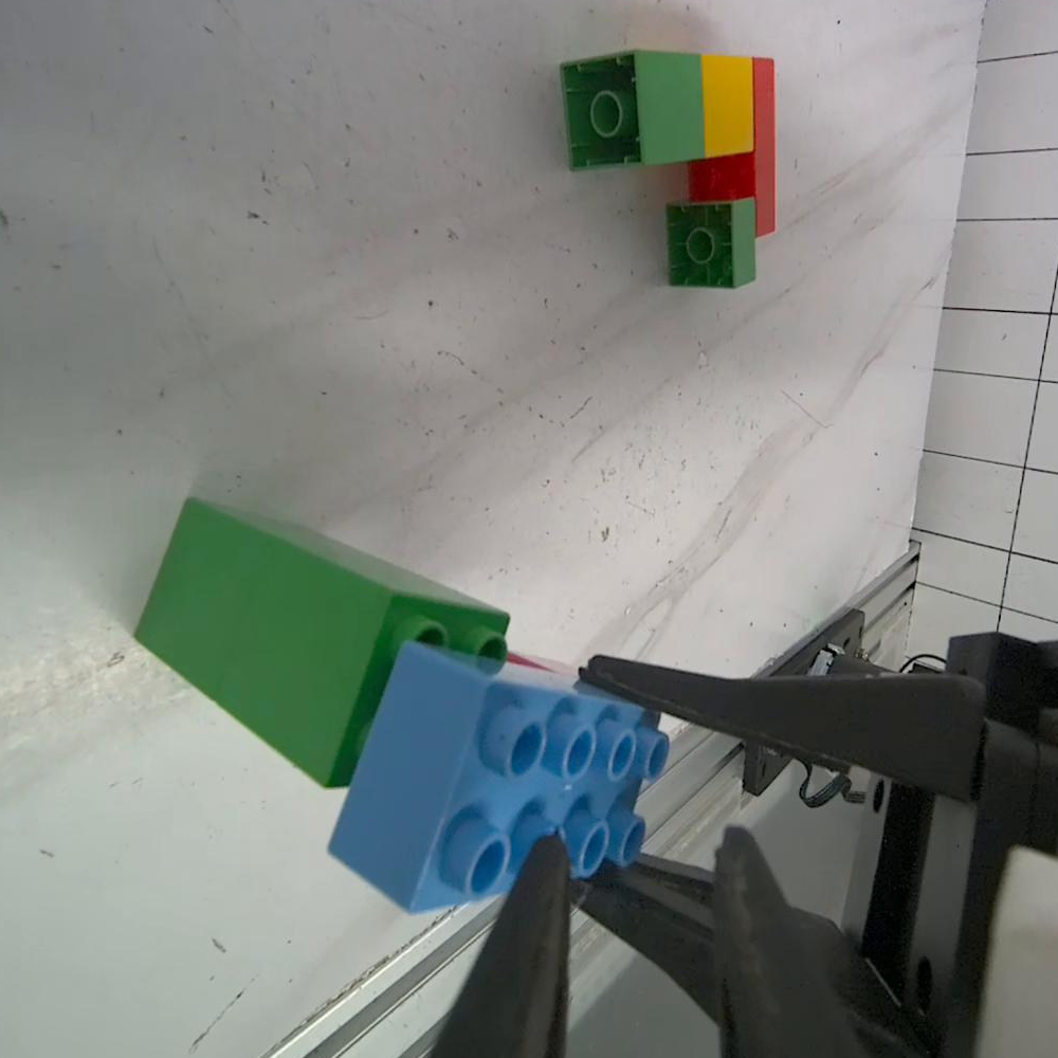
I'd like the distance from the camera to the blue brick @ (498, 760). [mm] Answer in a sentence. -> The camera is separated from the blue brick @ (498, 760) by 108 millimeters.
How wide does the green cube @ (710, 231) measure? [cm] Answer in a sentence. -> A grasp on the green cube @ (710, 231) requires a jaw opening of about 3.7 centimeters.
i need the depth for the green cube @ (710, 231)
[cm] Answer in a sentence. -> The distance between the lens and the green cube @ (710, 231) is 28.9 centimeters.
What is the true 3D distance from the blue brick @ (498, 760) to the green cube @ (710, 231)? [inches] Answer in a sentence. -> The real-world distance between the blue brick @ (498, 760) and the green cube @ (710, 231) is approximately 9.0 inches.
